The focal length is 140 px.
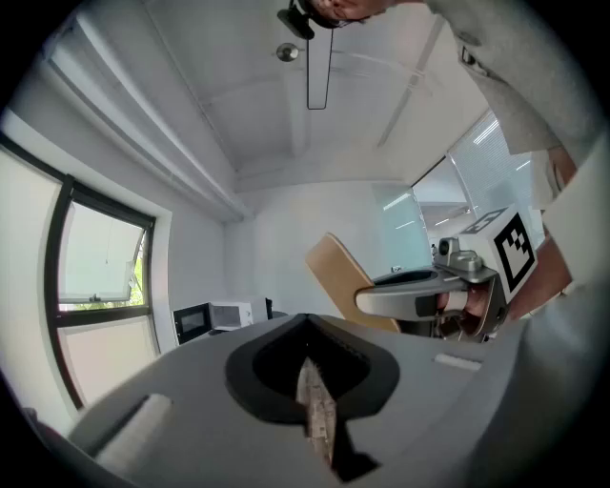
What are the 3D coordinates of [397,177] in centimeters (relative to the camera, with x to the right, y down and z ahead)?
(154.5, -111.5, 205.4)

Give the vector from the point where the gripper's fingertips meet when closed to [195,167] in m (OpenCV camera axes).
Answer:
(-0.861, -0.651, 0.770)

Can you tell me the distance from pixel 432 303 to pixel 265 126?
2450 millimetres

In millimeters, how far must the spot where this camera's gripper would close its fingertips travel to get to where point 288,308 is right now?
1888

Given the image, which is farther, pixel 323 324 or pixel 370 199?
pixel 370 199

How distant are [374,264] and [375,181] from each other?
4.288 feet

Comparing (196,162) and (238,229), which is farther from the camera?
(238,229)

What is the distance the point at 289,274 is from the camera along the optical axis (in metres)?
1.883

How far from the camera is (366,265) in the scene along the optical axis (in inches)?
72.63

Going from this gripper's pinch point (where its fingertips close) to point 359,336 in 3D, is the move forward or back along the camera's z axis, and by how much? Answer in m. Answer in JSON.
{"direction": "back", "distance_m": 0.040}

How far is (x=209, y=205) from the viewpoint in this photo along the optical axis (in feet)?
4.838

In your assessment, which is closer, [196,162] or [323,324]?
[323,324]

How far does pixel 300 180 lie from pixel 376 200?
1.205 metres

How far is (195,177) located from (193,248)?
0.771 meters

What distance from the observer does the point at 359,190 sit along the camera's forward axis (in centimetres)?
204.1

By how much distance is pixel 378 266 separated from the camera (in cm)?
183.4

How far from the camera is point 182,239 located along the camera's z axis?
3.942ft

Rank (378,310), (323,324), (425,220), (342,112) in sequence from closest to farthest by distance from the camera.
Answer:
1. (323,324)
2. (378,310)
3. (342,112)
4. (425,220)

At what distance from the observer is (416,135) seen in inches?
58.09

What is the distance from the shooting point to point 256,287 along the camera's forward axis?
1.880 meters

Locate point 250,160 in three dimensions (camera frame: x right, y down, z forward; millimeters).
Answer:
(-991, -1491, 2266)

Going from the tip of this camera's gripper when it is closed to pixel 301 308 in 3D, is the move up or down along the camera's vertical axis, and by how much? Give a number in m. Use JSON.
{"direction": "down", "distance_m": 0.793}

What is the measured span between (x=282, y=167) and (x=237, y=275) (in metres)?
1.838

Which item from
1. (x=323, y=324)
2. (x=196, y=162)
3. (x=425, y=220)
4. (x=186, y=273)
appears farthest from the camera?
(x=425, y=220)

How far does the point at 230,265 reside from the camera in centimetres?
195.3

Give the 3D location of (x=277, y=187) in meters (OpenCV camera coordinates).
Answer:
(-0.431, -0.877, 2.113)

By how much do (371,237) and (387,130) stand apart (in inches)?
71.55
